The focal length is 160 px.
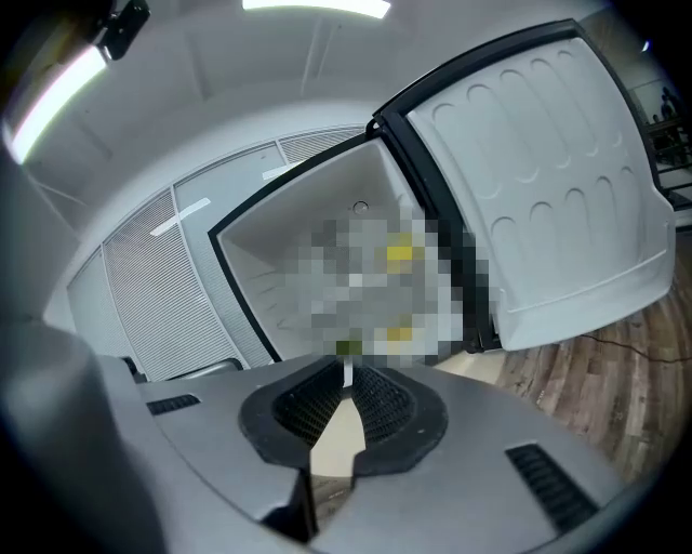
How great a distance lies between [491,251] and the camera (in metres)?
0.188

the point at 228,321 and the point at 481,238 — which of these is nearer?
the point at 481,238

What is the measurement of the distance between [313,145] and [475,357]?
2073 millimetres

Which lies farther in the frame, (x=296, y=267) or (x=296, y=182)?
(x=296, y=267)

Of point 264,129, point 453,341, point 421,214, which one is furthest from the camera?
point 264,129

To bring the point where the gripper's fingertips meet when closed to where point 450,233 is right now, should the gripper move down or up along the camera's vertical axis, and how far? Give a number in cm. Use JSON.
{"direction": "up", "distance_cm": 11.2}

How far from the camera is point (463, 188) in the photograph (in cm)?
18.1

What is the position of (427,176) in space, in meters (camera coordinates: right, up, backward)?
(0.113, 0.136, -0.197)

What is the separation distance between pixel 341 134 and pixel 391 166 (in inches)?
78.05

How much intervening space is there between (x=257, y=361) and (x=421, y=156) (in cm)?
158.5

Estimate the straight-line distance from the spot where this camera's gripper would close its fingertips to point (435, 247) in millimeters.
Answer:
227

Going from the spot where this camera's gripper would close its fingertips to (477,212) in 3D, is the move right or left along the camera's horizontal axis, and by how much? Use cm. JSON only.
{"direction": "right", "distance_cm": 18.6}

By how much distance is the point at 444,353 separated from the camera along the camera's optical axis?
301 millimetres

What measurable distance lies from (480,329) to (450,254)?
0.485 feet

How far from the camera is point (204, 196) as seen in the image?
44.18 inches

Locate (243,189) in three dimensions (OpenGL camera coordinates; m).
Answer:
(-0.936, 0.758, -1.242)

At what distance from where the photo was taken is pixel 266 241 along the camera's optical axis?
1.385 ft

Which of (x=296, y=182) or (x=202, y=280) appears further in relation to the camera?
(x=202, y=280)

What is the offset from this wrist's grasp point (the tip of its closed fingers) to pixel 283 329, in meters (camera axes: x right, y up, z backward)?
(-0.143, -0.079, -0.255)

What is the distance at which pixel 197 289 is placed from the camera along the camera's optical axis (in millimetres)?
1067

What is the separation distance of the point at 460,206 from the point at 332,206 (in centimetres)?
34.9

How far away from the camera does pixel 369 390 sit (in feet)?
0.275

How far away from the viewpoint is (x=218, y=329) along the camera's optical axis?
109.8 cm

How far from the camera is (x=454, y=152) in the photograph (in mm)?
167

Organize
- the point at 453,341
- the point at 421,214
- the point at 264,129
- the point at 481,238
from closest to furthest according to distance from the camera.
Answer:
the point at 481,238
the point at 421,214
the point at 453,341
the point at 264,129

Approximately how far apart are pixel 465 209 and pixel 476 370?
28.6 centimetres

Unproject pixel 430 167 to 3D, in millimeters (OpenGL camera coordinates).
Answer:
(117, 148, -190)
